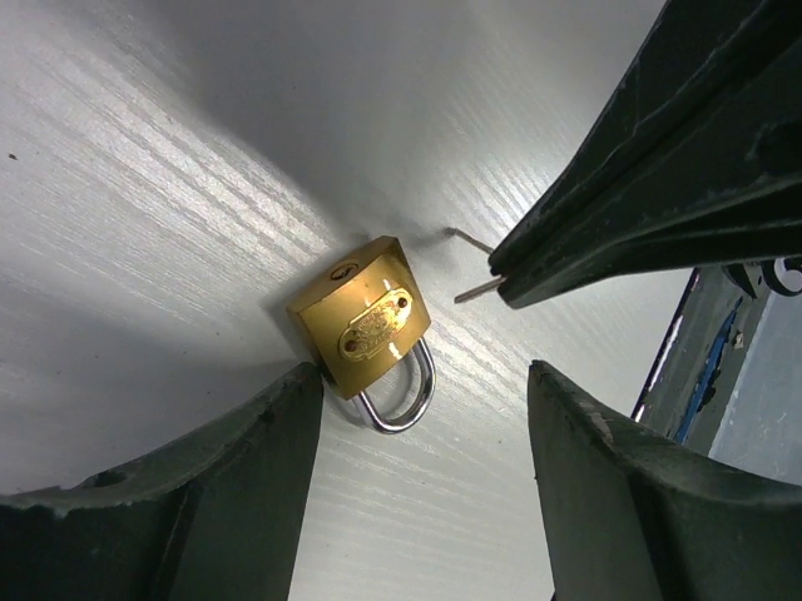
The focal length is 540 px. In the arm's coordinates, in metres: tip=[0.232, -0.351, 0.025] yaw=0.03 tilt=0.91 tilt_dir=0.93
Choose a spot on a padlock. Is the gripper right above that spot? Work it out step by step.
Padlock: at (357, 312)
Where the gripper would land: (400, 361)
Offset right in the image ≈ -0.014 m
Offset up in the image ≈ 0.017 m
Image right, in the arm's axes = (cos(yaw), sin(yaw)) = (cos(0.03), sin(0.03)) = (1.000, 0.030)
Image up, in the arm's axes = (-sin(yaw), cos(yaw)) = (-0.030, 1.000)
Move = offset right · image right + offset up · image up = -0.014 · (1.000, 0.030) + 0.017 · (-0.030, 1.000) = (-0.015, 0.017) m
New position = tip + move = (0.232, -0.351) + (-0.015, 0.017) = (0.217, -0.334) m
Length of the move = √((-0.015)² + 0.017²) = 0.023 m
Lined up (within 0.02 m)? 0.023 ≥ 0.02, so no
